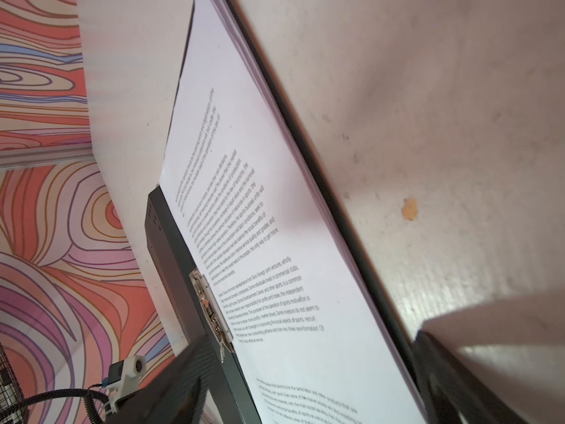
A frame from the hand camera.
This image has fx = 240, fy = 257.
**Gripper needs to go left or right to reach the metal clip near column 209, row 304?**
Left.

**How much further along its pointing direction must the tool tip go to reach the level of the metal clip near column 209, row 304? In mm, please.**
Approx. 132mm.

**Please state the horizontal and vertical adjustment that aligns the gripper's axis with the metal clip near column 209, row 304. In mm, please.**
Left by 111mm, then down by 118mm.

